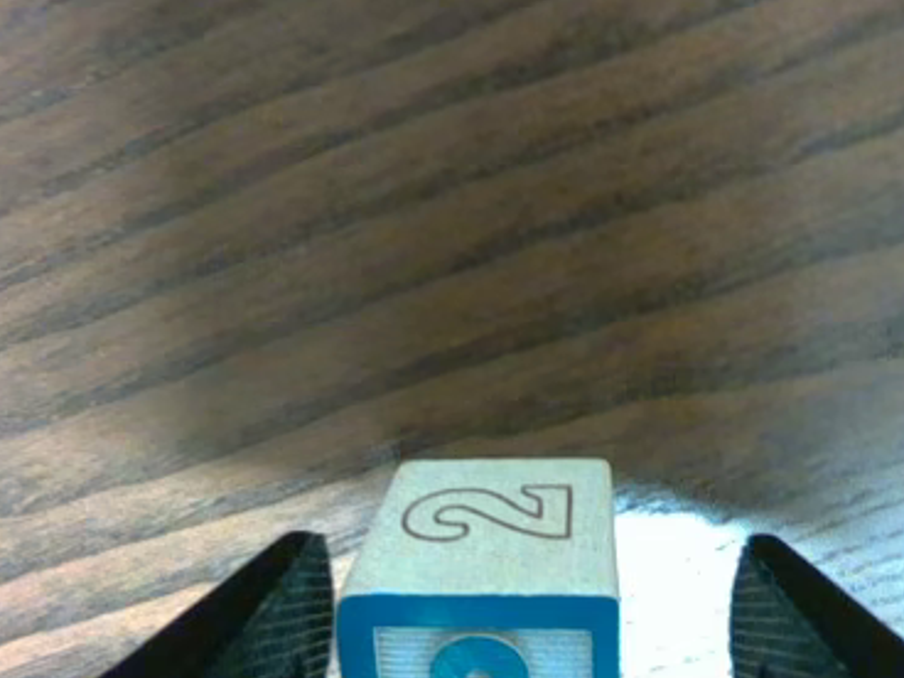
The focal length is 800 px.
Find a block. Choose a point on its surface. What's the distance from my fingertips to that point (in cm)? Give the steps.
Where the fingertips would meet: at (517, 576), depth ≈ 9.5 cm
Block: at (477, 610), depth ≈ 7.9 cm
Ahead = object depth - fingertip depth = 7.9 - 9.5 = -1.6 cm
Right of the fingertips ≈ -0.4 cm
Down from the fingertips ≈ -0.2 cm
Total distance = √(ahead² + right² + down²) = √((-1.6)² + (-0.4)² + (-0.2)²) = 1.7 cm
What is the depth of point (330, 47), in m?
0.099
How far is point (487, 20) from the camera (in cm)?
9.7
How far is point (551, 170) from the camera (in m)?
0.100
